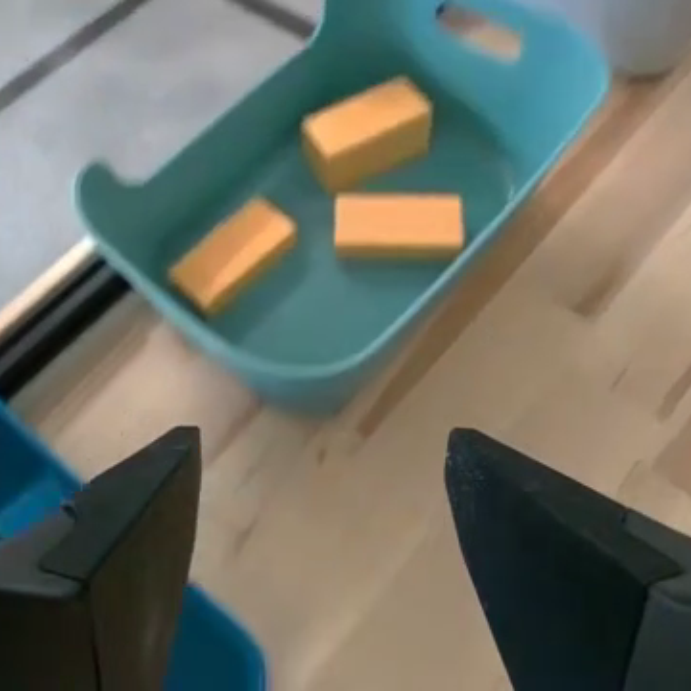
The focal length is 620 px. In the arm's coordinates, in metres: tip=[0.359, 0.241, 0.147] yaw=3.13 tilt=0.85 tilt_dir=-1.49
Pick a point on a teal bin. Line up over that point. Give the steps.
Teal bin: pixel (309, 329)
Going straight down, the gripper lands at: (349, 588)
Gap right in the image ≈ -0.012 m
Gap up in the image ≈ 0.115 m
Image right, in the arm's axes = (cos(yaw), sin(yaw)) = (cos(3.13), sin(3.13)) = (-1.000, 0.012)
Image up, in the arm's axes = (-sin(yaw), cos(yaw)) = (-0.012, -1.000)
Move = gap right × image right + gap up × image up = -0.012 × (-1.000, 0.012) + 0.115 × (-0.012, -1.000) = (0.011, -0.115) m
Target = tip + move = (0.359, 0.241) + (0.011, -0.115) = (0.370, 0.126) m
Length of the move = √(0.011² + (-0.115)²) = 0.116 m
Lined up before moving (within 0.02 m)? 0.116 ≥ 0.02, so no
